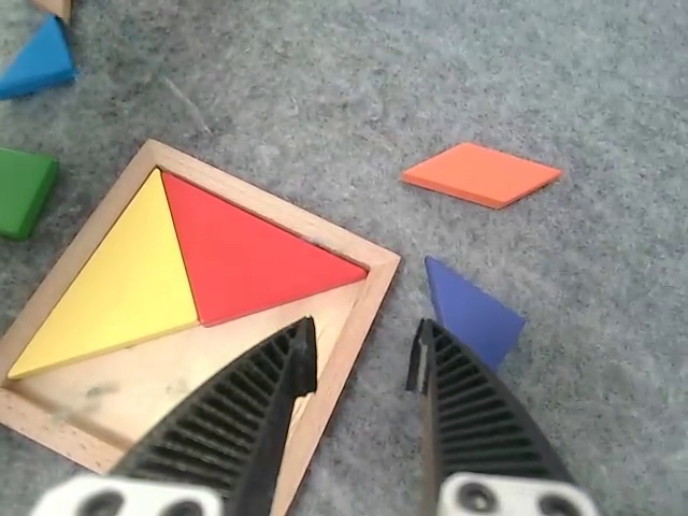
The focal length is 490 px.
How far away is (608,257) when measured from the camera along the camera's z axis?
0.227 metres

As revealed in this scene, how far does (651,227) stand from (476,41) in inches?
5.06

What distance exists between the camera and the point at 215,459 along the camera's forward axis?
0.273 ft

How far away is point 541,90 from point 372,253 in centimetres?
13.0

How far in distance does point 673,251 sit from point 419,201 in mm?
122

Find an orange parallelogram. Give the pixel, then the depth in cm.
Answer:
(481, 173), 22.8 cm

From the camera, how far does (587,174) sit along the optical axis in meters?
0.240

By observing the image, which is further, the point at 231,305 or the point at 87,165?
the point at 87,165

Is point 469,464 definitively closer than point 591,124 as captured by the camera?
Yes

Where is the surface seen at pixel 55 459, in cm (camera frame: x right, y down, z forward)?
(-10.6, 7.6, 18.2)

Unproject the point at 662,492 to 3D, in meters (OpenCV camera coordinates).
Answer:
(0.130, 0.096, 0.195)

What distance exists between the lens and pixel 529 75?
25.6 cm

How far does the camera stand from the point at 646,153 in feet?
0.810

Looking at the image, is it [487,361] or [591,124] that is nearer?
[487,361]

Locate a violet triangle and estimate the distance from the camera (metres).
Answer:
(472, 314), 0.202 metres

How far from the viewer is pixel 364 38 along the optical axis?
0.834 ft

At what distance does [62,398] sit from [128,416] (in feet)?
0.080

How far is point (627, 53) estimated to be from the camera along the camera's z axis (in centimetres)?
26.6

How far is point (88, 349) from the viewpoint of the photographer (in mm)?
184
